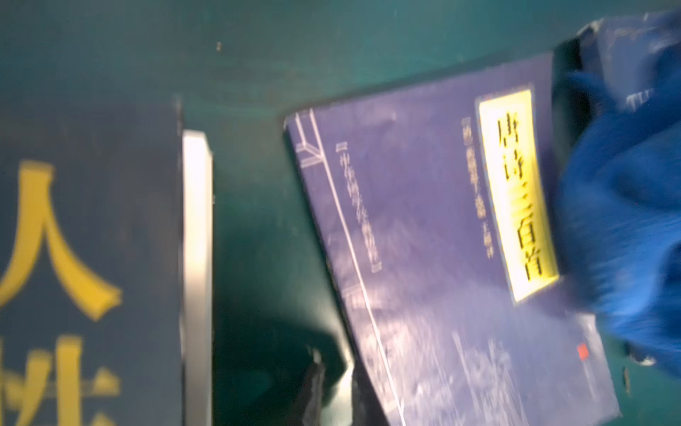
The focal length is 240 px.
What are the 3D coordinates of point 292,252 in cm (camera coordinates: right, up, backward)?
(-1.8, -1.2, -9.3)

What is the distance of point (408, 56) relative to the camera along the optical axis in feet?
0.355

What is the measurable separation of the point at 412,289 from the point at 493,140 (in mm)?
81

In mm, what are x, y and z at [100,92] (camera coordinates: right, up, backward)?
(-75, 38, -74)

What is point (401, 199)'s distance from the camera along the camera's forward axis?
10.3 cm

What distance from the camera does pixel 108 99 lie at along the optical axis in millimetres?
75

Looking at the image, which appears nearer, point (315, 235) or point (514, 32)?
point (315, 235)

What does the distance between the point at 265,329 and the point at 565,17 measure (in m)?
0.226

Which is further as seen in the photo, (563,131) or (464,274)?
(563,131)

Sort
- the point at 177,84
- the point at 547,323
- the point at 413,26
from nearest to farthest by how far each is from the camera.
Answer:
the point at 177,84 < the point at 413,26 < the point at 547,323

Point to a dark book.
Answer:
(93,221)

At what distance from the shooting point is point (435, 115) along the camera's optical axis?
10.9 centimetres

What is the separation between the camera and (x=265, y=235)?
90 millimetres

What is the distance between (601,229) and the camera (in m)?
0.112

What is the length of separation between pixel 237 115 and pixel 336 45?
4.9 centimetres

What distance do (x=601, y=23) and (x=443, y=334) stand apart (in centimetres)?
19.0

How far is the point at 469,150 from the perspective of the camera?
114 millimetres

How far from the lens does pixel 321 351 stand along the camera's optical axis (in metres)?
0.096
